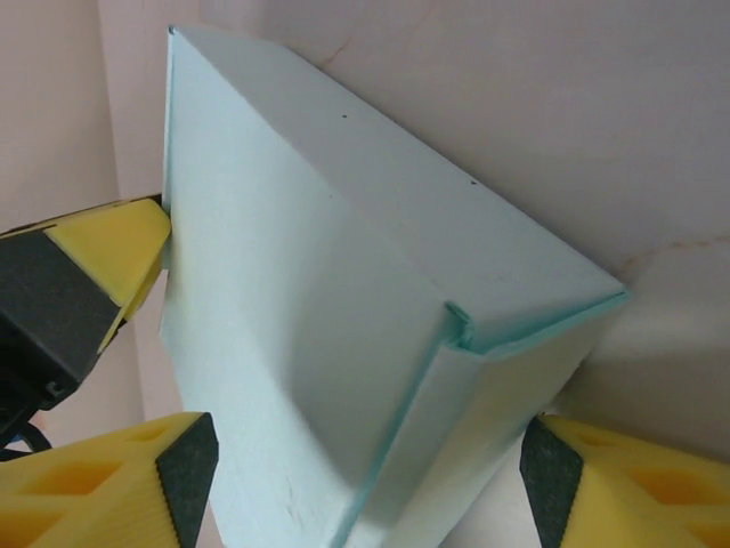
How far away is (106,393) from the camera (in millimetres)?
598

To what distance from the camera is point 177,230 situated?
6.84 inches

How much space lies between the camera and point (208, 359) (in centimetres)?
16.2

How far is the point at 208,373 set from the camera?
0.540 ft

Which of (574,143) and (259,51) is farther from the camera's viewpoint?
(259,51)

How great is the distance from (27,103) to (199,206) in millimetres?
506

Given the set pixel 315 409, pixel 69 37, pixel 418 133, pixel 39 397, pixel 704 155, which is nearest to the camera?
pixel 704 155

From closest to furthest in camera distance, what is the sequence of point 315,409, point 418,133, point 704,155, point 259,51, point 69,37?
point 704,155 < point 315,409 < point 418,133 < point 259,51 < point 69,37

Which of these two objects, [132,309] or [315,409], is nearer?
[315,409]

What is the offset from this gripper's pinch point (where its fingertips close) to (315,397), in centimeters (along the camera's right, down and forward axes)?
(-1.1, -0.7, 0.1)

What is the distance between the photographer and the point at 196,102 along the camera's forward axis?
5.24 inches

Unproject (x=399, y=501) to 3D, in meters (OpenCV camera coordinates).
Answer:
(0.007, 0.042, 0.082)

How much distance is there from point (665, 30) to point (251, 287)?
0.10 metres

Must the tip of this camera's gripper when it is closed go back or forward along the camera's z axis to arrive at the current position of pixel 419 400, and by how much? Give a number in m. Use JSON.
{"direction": "back", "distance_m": 0.026}

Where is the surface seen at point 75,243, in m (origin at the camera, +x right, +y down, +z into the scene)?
(-0.099, -0.010, 0.153)

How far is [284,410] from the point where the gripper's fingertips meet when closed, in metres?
0.03

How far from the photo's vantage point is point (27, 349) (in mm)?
157

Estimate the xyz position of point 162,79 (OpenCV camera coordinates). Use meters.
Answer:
(-0.141, -0.137, 0.313)

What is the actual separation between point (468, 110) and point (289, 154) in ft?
0.14

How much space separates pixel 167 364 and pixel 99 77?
1.173ft

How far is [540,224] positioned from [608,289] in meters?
0.02

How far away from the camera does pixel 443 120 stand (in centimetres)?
11.0

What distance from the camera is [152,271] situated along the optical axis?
0.610 ft

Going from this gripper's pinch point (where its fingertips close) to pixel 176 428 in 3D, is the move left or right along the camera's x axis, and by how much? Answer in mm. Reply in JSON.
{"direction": "left", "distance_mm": 35}

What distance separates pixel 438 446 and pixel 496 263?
31 mm

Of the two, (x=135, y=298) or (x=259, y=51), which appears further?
(x=135, y=298)

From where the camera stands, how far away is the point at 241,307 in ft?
0.41
